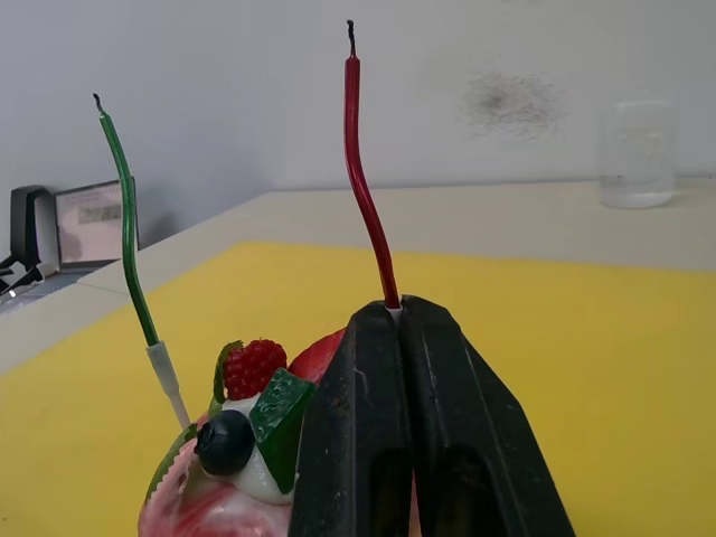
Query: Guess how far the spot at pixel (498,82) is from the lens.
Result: 54 centimetres.
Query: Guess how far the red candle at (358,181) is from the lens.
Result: 9 centimetres.
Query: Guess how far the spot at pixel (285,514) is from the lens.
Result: 10 centimetres.
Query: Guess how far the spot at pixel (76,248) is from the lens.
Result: 108 centimetres.
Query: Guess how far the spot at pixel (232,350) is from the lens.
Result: 13 centimetres.
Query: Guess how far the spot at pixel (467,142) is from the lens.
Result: 59 centimetres.
